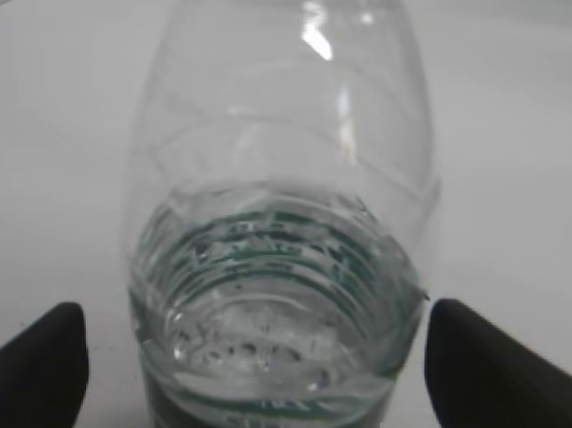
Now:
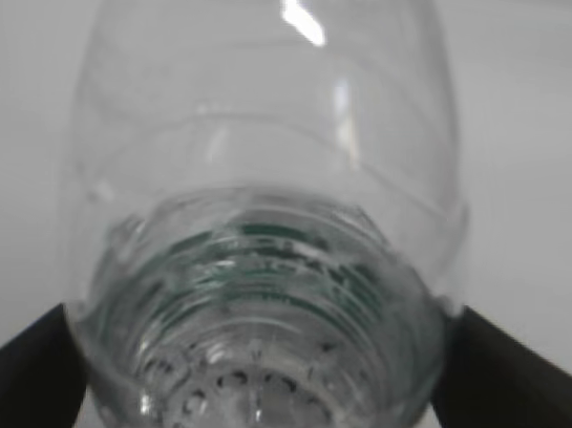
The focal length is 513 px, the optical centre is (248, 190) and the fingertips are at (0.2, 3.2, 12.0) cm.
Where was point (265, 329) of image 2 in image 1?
[274, 306]
